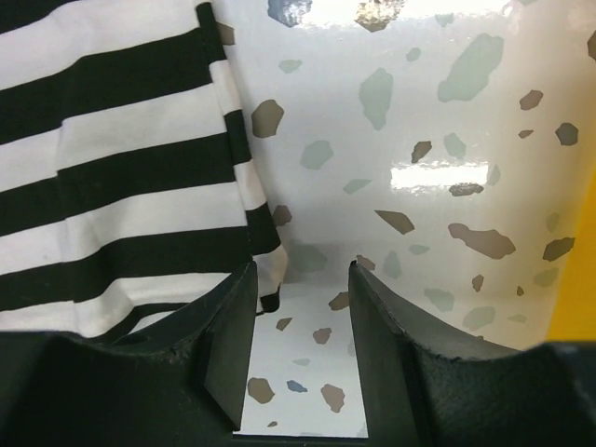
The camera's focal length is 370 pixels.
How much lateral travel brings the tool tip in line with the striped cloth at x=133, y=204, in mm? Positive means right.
-78
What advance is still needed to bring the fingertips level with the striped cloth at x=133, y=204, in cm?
3.4
